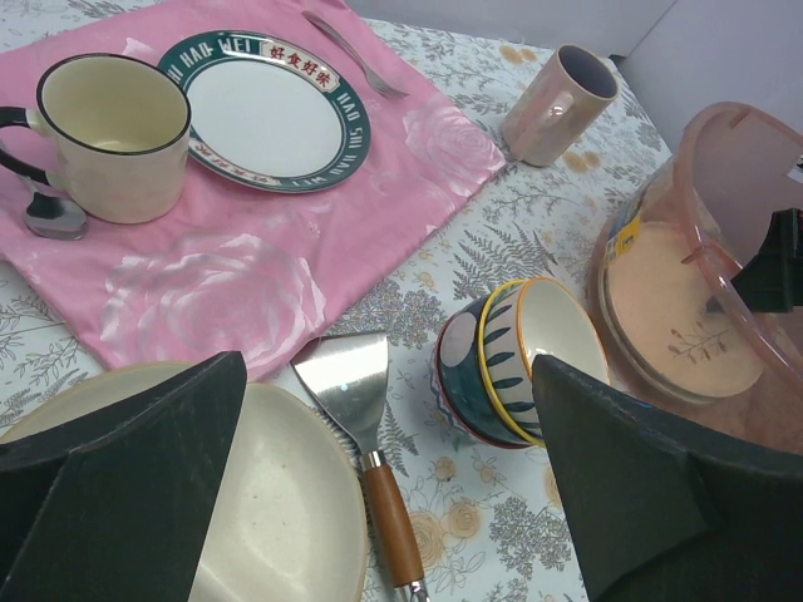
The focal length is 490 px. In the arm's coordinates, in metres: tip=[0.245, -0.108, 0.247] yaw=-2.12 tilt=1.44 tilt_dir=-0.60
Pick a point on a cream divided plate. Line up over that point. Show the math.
Cream divided plate: at (289, 533)
Where the gripper would land: (261, 487)
Offset right in the picture ≈ 0.021 m
Offset up in the picture ≈ -0.026 m
Picture right, in the arm's axes = (cos(yaw), sin(yaw)) = (cos(-2.12), sin(-2.12)) = (-0.522, -0.853)
Picture up, in the arm's axes = (-sin(yaw), cos(yaw)) = (0.853, -0.522)
Move = offset right * picture right + offset up * picture up = 0.021 * (-0.522, -0.853) + (-0.026) * (0.853, -0.522) = (-0.033, -0.004) m
Target = tip + move = (0.245, -0.108) + (-0.033, -0.004) = (0.212, -0.112) m
Distance to move = sqrt((-0.033)^2 + (-0.004)^2) = 0.033 m
Lined up already (within 0.02 m)? 0.033 >= 0.02, so no
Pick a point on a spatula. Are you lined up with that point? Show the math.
Spatula: at (341, 370)
Where the gripper would land: (261, 487)
Offset right in the picture ≈ 0.052 m
Offset up in the picture ≈ 0.095 m
Picture right, in the arm's axes = (cos(yaw), sin(yaw)) = (cos(-2.12), sin(-2.12)) = (-0.522, -0.853)
Picture up, in the arm's axes = (-sin(yaw), cos(yaw)) = (0.853, -0.522)
Move = offset right * picture right + offset up * picture up = 0.052 * (-0.522, -0.853) + 0.095 * (0.853, -0.522) = (0.054, -0.094) m
Target = tip + move = (0.245, -0.108) + (0.054, -0.094) = (0.299, -0.202) m
Distance to move = sqrt(0.054^2 + (-0.094)^2) = 0.108 m
Lined up (within 0.02 m)? 0.108 >= 0.02, so no
